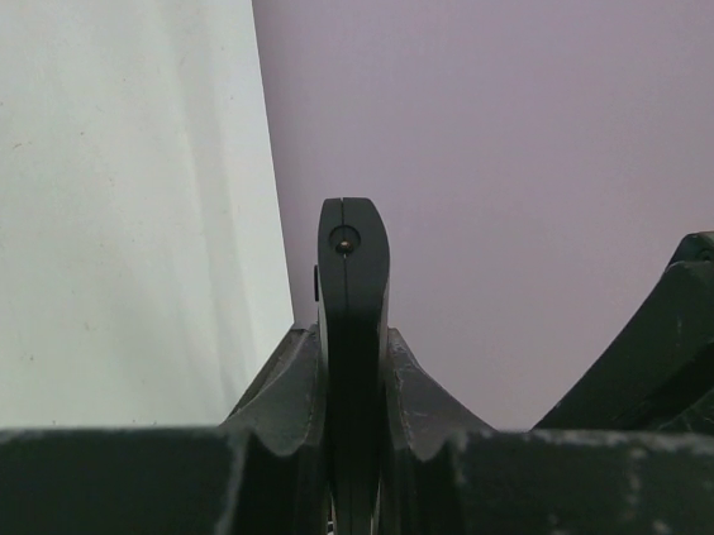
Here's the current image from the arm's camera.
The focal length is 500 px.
Which is closer: point (669,388), point (570,216)? Tell me briefly.
Point (669,388) is nearer the lens.
distance camera point (532,34)
[millimeters] Tell me briefly.
667 mm from the camera.
What's farther from the viewpoint: point (419,329) or point (658,447)? Tell me briefly.
Point (419,329) is further away.
Depth-wise, point (577,215) or point (8,225): which comes first? Tell me briefly.
Point (8,225), it seems.
If I drew a straight line from point (669,388) to point (532,34), how long would it be, in millimeters? Tell me briefly.
~669 mm
How far does point (658,447) sit from point (8,225), in millimeters? Tell me briefly.
It comes to 252 mm.
How much distance lies between point (577,215) and point (419,329), point to point, in millimeters? Tell me briefly.
About 291 mm, straight-line.
